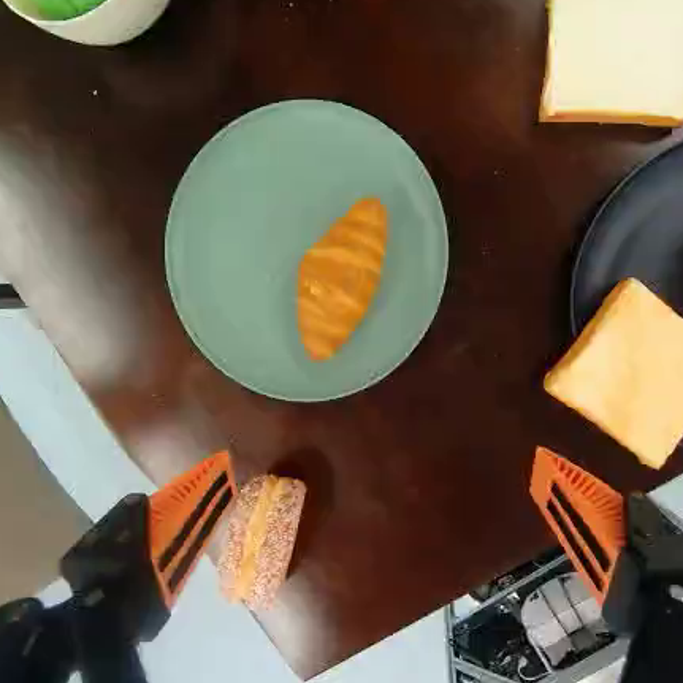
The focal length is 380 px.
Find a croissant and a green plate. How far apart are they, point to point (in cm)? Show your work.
Croissant: pixel (341, 278), depth: about 30.1 cm
Green plate: pixel (214, 252), depth: about 34.3 cm
Difference in the image plane: about 12.5 cm
Depth difference = 34.3 - 30.1 = 4.2 cm
Distance = sqrt(difference in the image plane^2 + depth difference^2) = sqrt(12.5^2 + 4.2^2) = 13.2 cm
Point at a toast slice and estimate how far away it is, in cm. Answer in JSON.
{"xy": [639, 374], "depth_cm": 29.4}
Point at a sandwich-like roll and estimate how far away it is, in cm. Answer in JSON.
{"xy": [265, 539], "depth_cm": 32.8}
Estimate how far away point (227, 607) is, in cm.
126.3
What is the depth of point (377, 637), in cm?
38.7
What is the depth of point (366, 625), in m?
0.39
